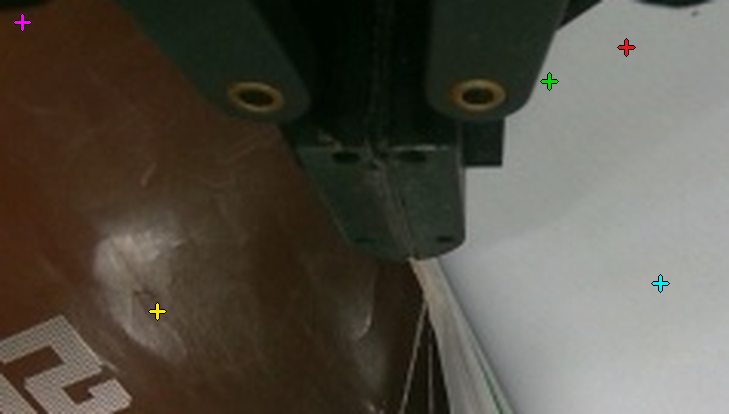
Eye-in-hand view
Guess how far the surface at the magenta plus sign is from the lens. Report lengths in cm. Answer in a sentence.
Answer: From the lens, the surface at the magenta plus sign is about 10.8 cm away.
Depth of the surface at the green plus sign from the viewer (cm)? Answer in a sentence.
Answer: The z-distance from the camera to the surface at the green plus sign is 10.6 cm.
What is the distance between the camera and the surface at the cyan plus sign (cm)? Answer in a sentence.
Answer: The range from the camera to the surface at the cyan plus sign is 11.8 cm.
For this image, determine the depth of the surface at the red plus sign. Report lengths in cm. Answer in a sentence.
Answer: In this image, the depth of the surface at the red plus sign is roughly 10.2 cm.
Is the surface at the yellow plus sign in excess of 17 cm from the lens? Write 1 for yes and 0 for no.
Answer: 0
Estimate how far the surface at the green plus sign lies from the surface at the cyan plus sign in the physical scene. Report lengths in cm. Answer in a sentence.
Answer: In the real scene, the surface at the cyan plus sign and the surface at the green plus sign are separated by 4.5 cm, point to point.
